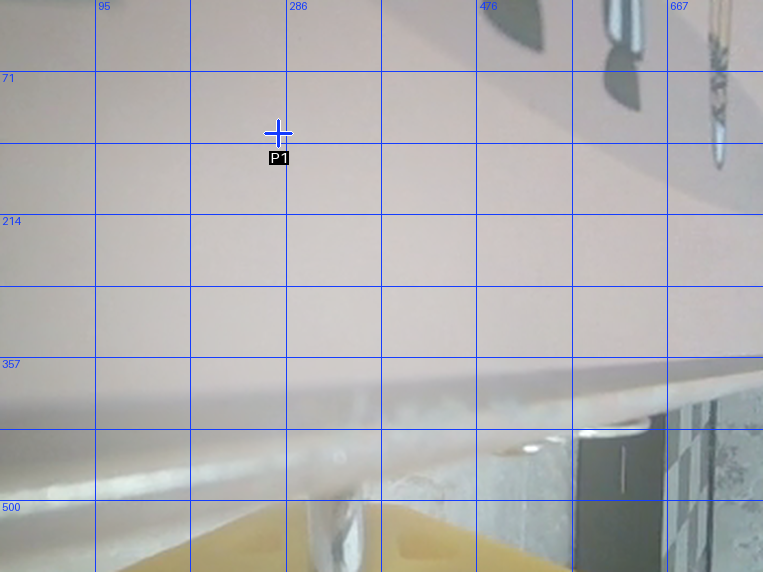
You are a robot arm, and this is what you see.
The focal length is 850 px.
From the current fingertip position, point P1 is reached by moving 0.3 cm left, 5.8 cm up and 3.0 cm back.
